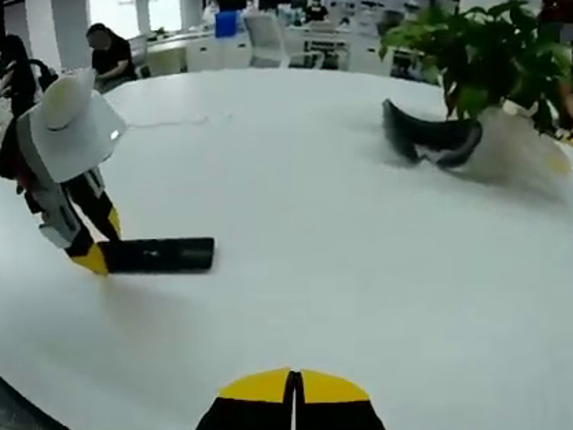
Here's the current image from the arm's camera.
### What's the distance to the surface at (385, 401) from the camera position? Answer in mm.
170 millimetres

### Tell me the distance between the surface at (392, 348) and the surface at (385, 401). Answer in mm.
47 millimetres

### For this image, determine the depth of the surface at (142, 74). Answer in mm.
2212 millimetres

### Which is nearer to us in this shot, the surface at (348, 69) or the surface at (392, 348)?
the surface at (392, 348)

### How far away does the surface at (531, 135) sit from the point where this was shot? Answer in mm.
330 millimetres

### Between the surface at (484, 198) and the surface at (297, 333), which is nearer the lens?
the surface at (297, 333)

### The surface at (142, 74) is how far from the surface at (297, 333)? Answer in mm.
2781 millimetres

